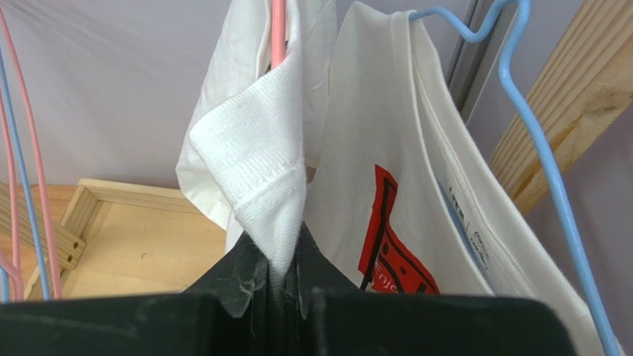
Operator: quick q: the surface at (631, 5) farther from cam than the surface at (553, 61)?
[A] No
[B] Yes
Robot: A
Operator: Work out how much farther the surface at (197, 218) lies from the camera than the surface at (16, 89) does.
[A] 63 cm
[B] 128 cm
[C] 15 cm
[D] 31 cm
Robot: C
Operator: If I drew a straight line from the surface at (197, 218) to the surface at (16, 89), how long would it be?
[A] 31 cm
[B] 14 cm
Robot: A
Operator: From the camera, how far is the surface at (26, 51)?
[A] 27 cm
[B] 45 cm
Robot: B
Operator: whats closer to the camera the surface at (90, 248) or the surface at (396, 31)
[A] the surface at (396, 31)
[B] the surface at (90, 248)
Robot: A
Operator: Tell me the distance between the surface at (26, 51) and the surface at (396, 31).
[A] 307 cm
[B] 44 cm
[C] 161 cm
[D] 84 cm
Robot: B
